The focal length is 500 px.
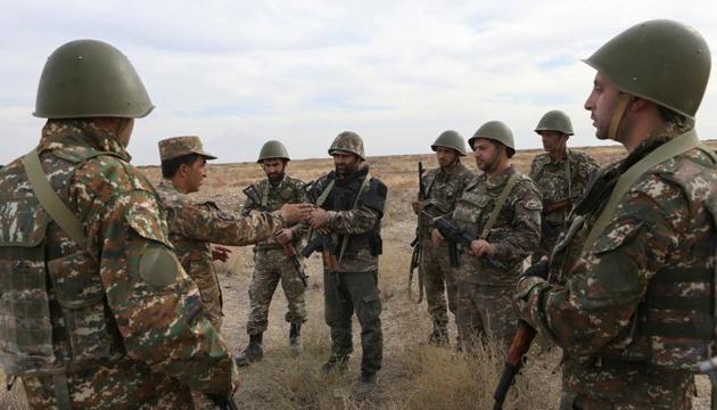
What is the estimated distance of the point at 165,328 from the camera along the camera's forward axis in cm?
193

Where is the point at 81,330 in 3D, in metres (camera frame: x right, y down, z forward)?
(-1.09, 0.49, 1.98)

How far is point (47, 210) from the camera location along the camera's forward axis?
6.34 ft

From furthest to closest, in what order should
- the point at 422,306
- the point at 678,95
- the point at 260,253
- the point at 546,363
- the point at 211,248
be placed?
1. the point at 422,306
2. the point at 260,253
3. the point at 546,363
4. the point at 211,248
5. the point at 678,95

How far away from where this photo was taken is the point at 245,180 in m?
35.3

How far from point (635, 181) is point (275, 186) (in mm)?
5119

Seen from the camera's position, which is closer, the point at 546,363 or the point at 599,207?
the point at 599,207

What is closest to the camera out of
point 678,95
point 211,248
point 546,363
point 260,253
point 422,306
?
point 678,95

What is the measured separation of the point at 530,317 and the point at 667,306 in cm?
51

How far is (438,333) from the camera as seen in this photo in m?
6.42

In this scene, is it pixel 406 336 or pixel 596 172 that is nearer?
pixel 596 172

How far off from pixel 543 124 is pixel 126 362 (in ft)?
19.7

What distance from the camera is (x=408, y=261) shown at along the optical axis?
437 inches

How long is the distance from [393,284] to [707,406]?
5.66 metres

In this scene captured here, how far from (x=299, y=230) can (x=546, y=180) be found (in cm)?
341

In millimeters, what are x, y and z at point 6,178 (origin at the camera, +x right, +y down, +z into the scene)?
(-1435, -109, 2047)

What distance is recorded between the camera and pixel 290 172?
44219mm

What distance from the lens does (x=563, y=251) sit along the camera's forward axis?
90.0 inches

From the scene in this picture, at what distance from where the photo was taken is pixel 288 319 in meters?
6.41

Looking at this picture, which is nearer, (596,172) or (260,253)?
(596,172)

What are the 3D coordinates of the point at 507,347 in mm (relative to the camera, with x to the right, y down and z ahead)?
(1311, 1261, 4434)

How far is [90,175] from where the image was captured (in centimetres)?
193

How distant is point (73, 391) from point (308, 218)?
3109 millimetres
